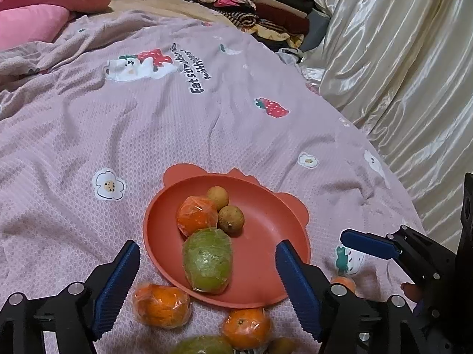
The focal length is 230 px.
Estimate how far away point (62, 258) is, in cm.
15.5
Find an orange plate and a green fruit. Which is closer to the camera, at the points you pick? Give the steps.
Orange plate: pixel (275, 217), depth ≈ 23.1 cm
Green fruit: pixel (207, 255), depth ≈ 15.9 cm
Comparison: 15.9 < 23.1
Closer to the camera: green fruit
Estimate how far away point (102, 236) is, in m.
0.172
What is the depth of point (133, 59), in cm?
36.1
